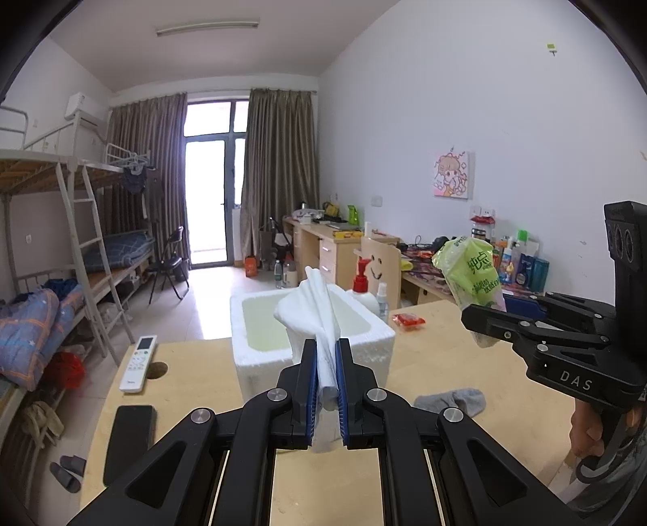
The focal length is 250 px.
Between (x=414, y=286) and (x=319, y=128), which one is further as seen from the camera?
(x=319, y=128)

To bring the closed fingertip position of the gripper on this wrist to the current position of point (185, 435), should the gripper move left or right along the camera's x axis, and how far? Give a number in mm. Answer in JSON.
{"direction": "left", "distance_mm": 42}

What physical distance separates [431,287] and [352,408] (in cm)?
90.3

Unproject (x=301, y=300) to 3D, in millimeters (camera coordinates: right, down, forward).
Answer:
(-15, 12, 157)

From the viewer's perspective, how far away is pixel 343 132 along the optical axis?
2.61 meters

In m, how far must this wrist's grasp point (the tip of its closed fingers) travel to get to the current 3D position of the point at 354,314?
0.20

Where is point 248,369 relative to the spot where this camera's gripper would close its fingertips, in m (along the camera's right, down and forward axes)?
(-0.070, 0.044, 0.078)

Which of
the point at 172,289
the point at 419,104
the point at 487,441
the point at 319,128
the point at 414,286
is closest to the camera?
the point at 487,441

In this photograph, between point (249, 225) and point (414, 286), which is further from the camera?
point (249, 225)

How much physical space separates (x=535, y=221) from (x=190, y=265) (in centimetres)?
396.2

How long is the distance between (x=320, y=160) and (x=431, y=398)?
3624mm

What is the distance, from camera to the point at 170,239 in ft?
7.46

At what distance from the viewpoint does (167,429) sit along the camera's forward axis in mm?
268

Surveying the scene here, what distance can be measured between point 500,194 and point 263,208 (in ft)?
9.97

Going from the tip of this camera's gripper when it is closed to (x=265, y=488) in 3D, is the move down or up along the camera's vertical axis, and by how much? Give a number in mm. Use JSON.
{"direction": "down", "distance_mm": 17}

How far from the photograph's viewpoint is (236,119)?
2.99 metres

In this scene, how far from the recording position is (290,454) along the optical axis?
0.27 m

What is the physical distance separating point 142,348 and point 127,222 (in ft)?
11.54

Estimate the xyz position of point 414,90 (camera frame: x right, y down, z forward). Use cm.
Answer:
(68.6, -147.9, 141.3)

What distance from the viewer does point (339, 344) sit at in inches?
4.47

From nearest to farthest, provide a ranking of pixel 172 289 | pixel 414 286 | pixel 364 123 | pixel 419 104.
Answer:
pixel 414 286 < pixel 419 104 < pixel 364 123 < pixel 172 289

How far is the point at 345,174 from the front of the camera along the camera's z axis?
8.904ft

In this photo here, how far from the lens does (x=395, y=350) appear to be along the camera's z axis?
507 millimetres

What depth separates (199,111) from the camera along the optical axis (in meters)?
2.74

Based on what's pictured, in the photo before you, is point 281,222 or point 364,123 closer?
point 364,123

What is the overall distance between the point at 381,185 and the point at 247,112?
2.43 metres

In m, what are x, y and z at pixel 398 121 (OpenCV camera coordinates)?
(0.603, -1.323, 1.688)
